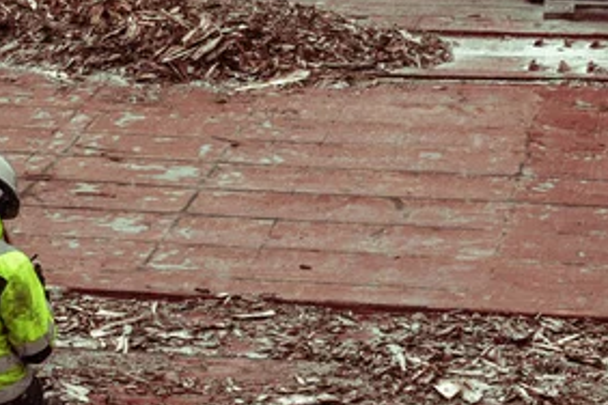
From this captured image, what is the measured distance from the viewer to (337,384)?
10.3 meters

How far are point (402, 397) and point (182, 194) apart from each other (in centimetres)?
350

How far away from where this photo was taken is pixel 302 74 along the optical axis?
15.8 metres

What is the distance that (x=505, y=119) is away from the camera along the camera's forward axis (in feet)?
48.6

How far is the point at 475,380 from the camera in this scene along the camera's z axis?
34.0 ft

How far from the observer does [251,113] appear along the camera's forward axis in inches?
589

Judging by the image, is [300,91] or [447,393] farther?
[300,91]

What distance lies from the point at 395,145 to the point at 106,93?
258 cm

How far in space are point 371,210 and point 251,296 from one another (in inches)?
69.7

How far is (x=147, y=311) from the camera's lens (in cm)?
1127

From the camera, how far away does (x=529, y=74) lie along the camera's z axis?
1596cm

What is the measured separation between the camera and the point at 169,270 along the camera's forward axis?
1187 cm

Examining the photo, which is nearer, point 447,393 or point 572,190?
point 447,393

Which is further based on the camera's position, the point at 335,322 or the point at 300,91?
the point at 300,91

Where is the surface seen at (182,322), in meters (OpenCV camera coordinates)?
(-0.72, 0.70, 11.12)

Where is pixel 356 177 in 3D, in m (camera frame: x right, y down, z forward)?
(0.38, -0.18, 13.58)

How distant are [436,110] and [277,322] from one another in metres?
4.32

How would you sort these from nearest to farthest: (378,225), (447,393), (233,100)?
(447,393), (378,225), (233,100)

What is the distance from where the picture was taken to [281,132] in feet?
47.6

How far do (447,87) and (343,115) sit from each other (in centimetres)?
114

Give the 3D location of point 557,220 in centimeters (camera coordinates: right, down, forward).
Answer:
(169, 12, 1275)

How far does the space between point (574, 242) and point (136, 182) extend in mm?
3164

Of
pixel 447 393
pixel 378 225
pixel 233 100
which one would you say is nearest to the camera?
pixel 447 393
